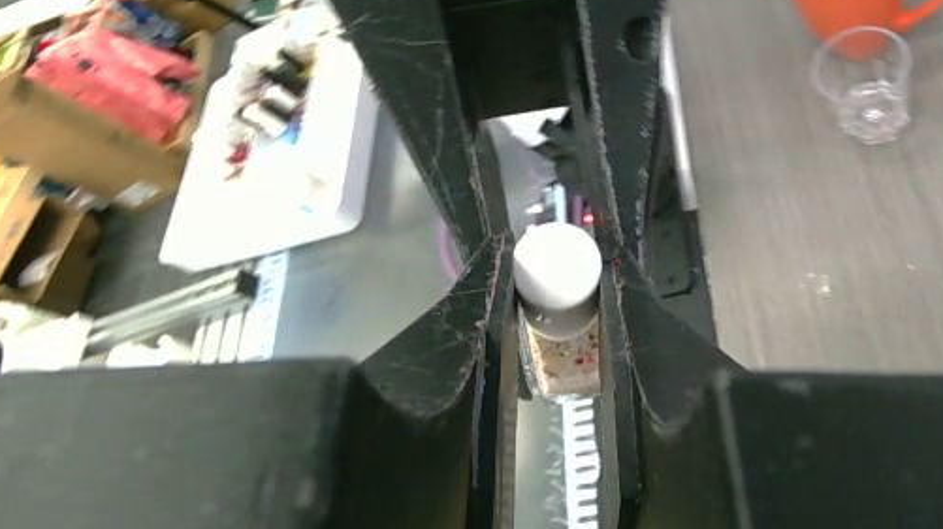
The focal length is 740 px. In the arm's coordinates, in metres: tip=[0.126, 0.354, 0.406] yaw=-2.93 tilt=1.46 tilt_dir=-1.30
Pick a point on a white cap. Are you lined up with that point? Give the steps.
White cap: at (558, 256)
Spot straight below the gripper: (861, 507)
Offset right in the image ≈ 0.009 m (as if seen from straight overhead; perspective puts the point's pixel left of the landing spot)
Offset up in the image ≈ -0.010 m (as if seen from straight overhead; perspective puts the point's pixel above the landing spot)
Image right, in the arm's axes = (cos(yaw), sin(yaw)) = (cos(-2.93), sin(-2.93)) = (-0.978, -0.210)
Image up, in the arm's axes = (-sin(yaw), cos(yaw)) = (0.210, -0.978)
Move = offset right × image right + offset up × image up = 0.009 × (-0.978, -0.210) + (-0.010) × (0.210, -0.978) = (-0.011, 0.008) m
Target = tip + move = (0.126, 0.354) + (-0.011, 0.008) = (0.115, 0.362) m
Length of the move = √((-0.011)² + 0.008²) = 0.014 m
Lined up (within 0.02 m)? 0.014 < 0.02, so yes
